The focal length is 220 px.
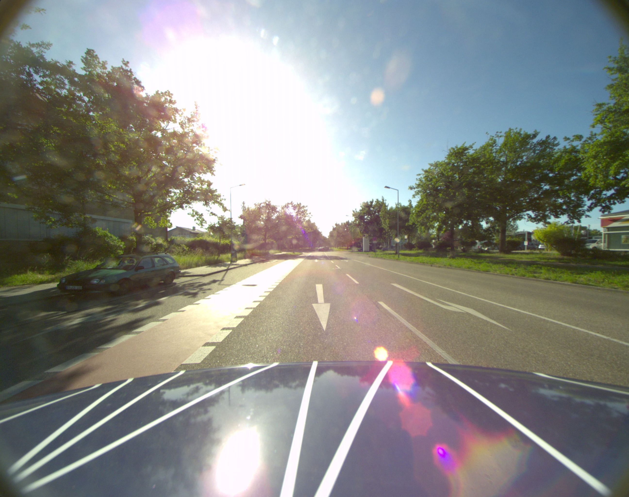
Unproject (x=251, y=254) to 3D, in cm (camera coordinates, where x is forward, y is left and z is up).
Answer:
(3208, 939, -56)

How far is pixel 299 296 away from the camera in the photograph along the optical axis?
7.54 meters

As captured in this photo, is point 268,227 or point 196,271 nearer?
point 196,271

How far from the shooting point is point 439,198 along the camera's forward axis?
57.5ft

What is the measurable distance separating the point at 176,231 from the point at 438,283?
89883 mm

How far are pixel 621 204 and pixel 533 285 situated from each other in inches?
582

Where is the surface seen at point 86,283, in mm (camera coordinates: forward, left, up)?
(7049, 7310, -1028)

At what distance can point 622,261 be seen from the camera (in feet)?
48.4

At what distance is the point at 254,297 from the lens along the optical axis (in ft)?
24.8

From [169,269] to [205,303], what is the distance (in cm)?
463

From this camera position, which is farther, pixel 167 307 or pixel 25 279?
pixel 25 279

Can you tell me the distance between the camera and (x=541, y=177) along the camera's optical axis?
61.9ft

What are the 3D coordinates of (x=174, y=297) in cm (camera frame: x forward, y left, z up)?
(807, 518, -170)

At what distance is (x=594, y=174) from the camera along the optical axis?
9520mm

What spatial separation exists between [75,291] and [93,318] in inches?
81.0

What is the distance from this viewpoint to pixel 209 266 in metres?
19.5

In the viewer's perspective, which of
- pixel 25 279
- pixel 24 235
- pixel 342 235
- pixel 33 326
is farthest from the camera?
pixel 342 235

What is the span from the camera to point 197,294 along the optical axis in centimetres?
840

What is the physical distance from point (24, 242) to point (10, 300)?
13.3 m

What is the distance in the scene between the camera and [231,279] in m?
12.2

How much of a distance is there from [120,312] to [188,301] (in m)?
1.70

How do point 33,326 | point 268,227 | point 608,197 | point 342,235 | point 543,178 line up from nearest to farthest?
point 33,326, point 608,197, point 543,178, point 268,227, point 342,235

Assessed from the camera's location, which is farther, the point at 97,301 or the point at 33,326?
the point at 97,301
